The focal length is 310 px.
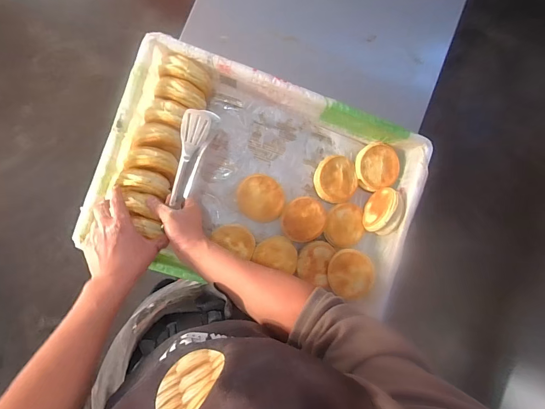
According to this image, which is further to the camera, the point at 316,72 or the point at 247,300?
the point at 316,72

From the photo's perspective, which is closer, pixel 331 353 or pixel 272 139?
pixel 331 353

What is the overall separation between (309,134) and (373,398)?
1.861 ft

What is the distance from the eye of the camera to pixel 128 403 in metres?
0.329

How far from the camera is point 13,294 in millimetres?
1553

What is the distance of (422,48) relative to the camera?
81.1 cm

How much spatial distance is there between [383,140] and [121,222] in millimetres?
549

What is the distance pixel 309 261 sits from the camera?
0.658m

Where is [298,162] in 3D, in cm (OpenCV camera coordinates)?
(6.2, -9.7, 71.8)

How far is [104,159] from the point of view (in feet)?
1.858

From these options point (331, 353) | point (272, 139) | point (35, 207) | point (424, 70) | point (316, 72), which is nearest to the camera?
point (331, 353)

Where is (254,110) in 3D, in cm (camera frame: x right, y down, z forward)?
(-3.9, -20.8, 69.3)

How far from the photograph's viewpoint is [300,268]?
66.3 cm

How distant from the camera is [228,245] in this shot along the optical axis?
646 millimetres

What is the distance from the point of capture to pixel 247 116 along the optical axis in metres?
0.695

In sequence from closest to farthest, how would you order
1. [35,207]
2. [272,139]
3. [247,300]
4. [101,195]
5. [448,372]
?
[247,300]
[101,195]
[272,139]
[35,207]
[448,372]

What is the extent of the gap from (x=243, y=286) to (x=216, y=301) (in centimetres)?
5.6

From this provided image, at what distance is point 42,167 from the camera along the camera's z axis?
5.197ft

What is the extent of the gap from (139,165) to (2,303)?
151.5 centimetres

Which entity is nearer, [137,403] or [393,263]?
[137,403]

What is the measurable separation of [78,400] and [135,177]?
0.347 meters

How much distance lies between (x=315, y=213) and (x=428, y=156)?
0.262m

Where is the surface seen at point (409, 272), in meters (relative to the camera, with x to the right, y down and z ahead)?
(0.900, 0.445, 1.955)
